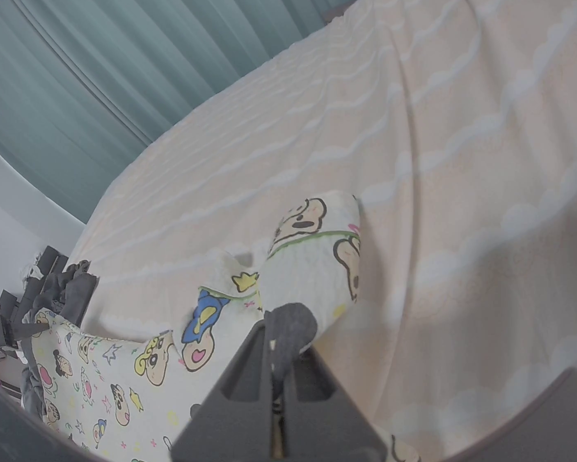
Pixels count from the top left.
[request] distance from camera to the spot at (369,223)? Tell me briefly.
[reply] It's 5.4 inches away.
[request] distance from camera to the spot at (127,93)? Tell me briefly.
[reply] It's 38.2 inches away.
[request] distance from camera to the spot at (128,161)? Tell me briefly.
[reply] It's 53.4 inches away.
[request] distance from camera to the spot at (131,270)? Tell me briefly.
[reply] It's 11.7 inches away.
